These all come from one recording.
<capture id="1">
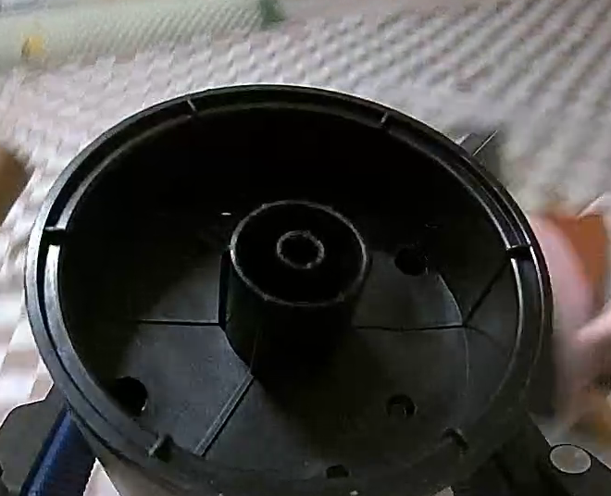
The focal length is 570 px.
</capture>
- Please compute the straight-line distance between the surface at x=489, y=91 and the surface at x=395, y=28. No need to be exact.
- 12 inches.
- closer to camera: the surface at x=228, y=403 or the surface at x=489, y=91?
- The surface at x=228, y=403.
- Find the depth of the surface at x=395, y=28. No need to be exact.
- 42 inches.
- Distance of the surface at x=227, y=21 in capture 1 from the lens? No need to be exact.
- 44 inches.
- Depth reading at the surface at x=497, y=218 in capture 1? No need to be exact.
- 4 inches.
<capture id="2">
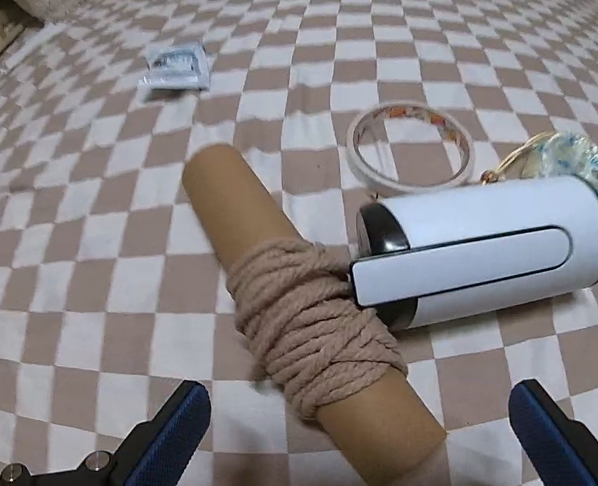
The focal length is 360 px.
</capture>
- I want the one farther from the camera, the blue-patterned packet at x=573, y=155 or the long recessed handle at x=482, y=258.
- The blue-patterned packet.
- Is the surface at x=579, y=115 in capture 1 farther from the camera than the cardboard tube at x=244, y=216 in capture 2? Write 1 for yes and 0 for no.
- 1
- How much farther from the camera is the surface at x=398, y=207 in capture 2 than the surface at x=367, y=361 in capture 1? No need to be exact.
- 2 inches.
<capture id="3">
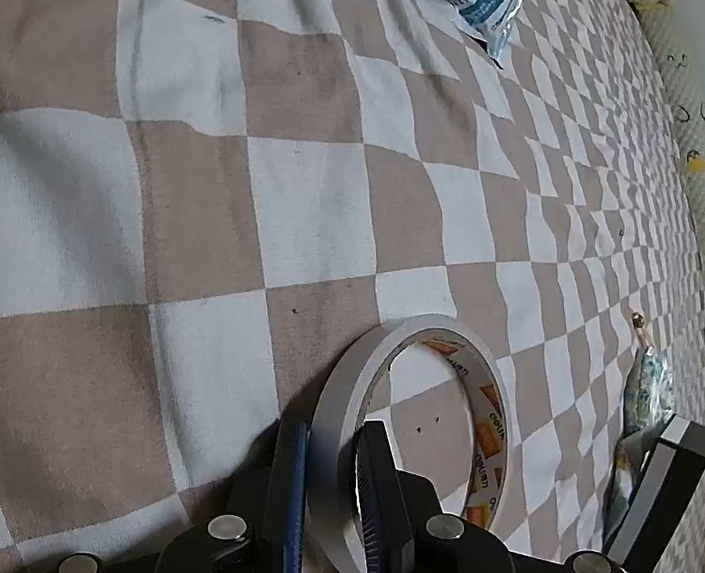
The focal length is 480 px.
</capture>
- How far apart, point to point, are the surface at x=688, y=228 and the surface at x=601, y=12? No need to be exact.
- 18 inches.
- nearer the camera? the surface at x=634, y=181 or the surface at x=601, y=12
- The surface at x=634, y=181.
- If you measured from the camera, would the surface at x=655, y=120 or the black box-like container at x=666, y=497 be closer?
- The black box-like container at x=666, y=497.
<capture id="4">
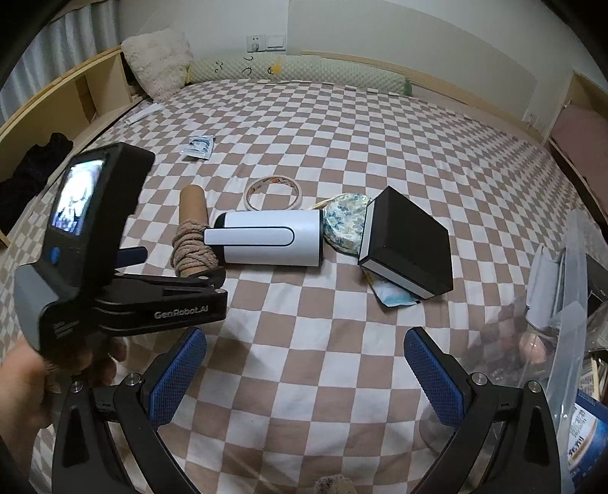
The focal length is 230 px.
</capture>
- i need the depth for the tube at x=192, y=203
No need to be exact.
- 11 inches.
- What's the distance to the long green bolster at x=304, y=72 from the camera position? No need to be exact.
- 25 inches.
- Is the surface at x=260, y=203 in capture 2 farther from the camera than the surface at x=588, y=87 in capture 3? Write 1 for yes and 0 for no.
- 0
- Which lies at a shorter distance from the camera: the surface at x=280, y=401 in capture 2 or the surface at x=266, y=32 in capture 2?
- The surface at x=280, y=401 in capture 2.
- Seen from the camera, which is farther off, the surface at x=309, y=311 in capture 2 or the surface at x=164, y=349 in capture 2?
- The surface at x=164, y=349 in capture 2.
